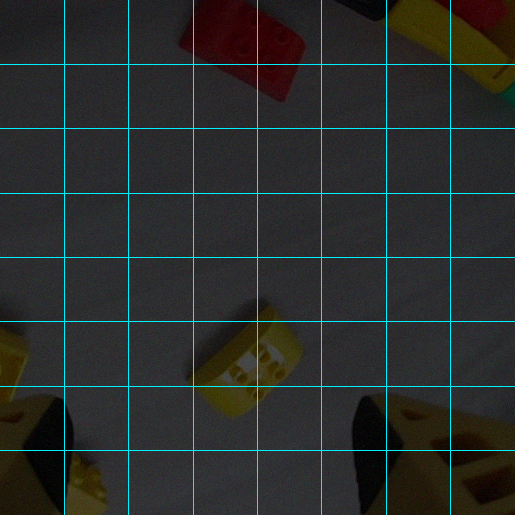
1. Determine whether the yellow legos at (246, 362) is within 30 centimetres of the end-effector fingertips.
Yes.
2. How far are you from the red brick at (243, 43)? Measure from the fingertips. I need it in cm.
18.0 centimetres.
